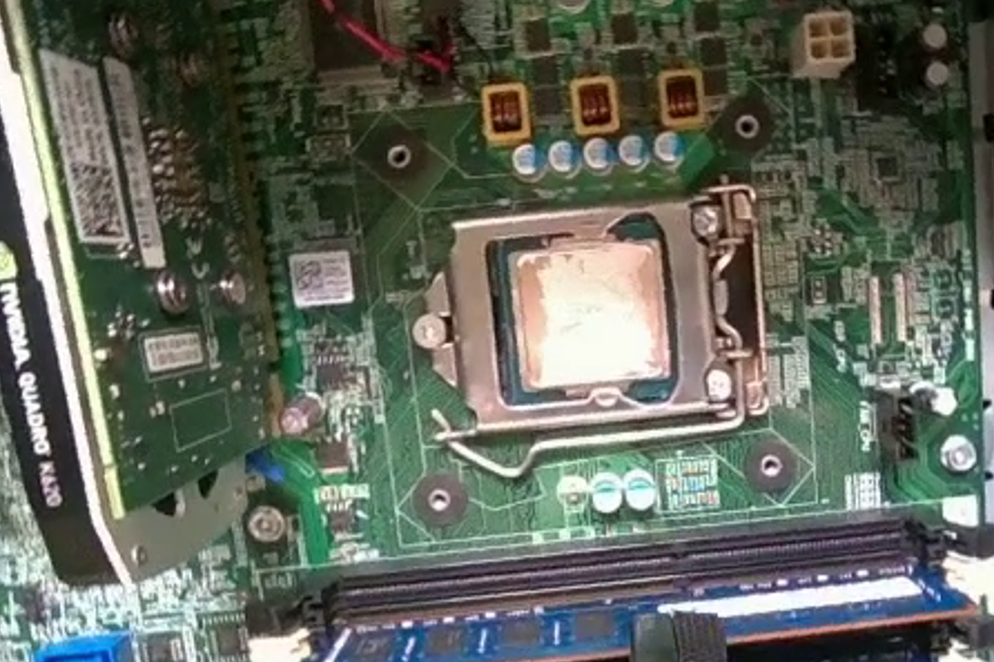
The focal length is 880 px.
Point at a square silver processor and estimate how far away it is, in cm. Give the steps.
Position in the image: (589, 297)
Edges: (515, 319), (664, 308)
Apparent span = √((664 - 515)² + (319 - 308)²) = 149 px
Physical span ≈ 3.2 cm
Depth = focal length × physical span / apparent span = 880 × 3.2 / 149 = 18.9 cm
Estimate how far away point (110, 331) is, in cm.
12.6
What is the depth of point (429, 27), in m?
0.184
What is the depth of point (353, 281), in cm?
19.1
